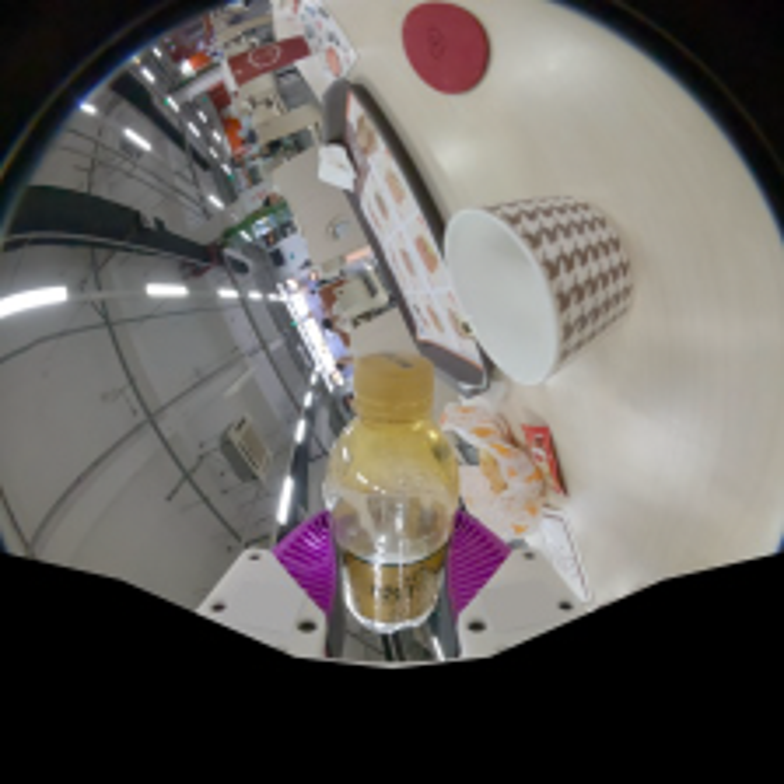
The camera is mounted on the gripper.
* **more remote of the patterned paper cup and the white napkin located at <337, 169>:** The white napkin.
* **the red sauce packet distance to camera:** 26 cm.
